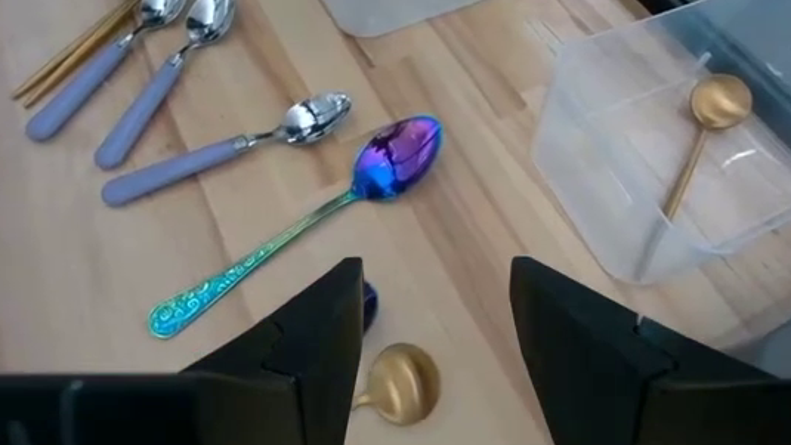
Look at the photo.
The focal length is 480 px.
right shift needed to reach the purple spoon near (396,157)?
No

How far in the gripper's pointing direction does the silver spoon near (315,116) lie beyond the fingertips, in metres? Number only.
0.219

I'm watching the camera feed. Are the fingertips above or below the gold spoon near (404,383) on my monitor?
Above

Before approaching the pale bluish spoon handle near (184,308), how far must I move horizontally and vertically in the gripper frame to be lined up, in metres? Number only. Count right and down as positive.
-0.131, 0.100

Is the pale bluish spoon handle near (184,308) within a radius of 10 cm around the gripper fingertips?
No

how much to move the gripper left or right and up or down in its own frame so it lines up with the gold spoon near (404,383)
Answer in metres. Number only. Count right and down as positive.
-0.008, 0.120

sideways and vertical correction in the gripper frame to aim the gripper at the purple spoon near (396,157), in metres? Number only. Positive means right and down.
-0.012, 0.030

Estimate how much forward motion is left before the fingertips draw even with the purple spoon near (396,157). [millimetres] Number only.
190

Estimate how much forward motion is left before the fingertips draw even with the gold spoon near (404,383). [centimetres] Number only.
9.6

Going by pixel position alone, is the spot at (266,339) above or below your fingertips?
Below

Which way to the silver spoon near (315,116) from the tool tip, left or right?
left

